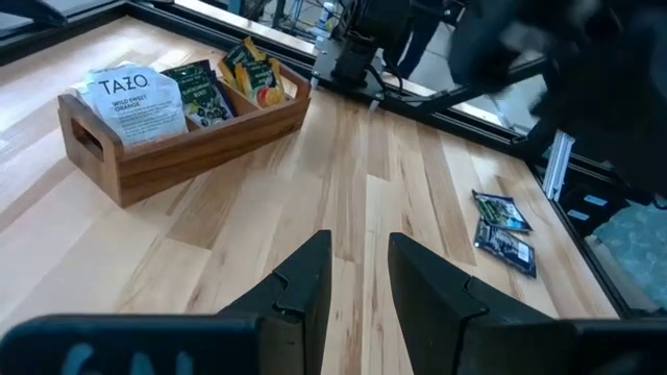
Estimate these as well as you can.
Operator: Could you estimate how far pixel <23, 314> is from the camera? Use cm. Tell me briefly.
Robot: About 20.0 cm.
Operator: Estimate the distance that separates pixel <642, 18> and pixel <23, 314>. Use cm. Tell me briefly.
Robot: Estimated: 34.5 cm.
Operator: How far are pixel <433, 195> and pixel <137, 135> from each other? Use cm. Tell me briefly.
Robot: My estimate is 33.9 cm.
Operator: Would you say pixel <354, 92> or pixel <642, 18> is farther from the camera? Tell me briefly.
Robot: Pixel <354, 92> is the more distant one.
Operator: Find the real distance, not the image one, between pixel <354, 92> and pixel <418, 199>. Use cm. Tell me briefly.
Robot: About 23.1 cm apart.
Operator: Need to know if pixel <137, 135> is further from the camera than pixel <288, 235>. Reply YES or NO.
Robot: NO.
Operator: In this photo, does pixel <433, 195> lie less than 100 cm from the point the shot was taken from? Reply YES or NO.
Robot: YES.
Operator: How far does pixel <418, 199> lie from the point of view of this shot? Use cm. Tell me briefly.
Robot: It's 42.4 cm away.
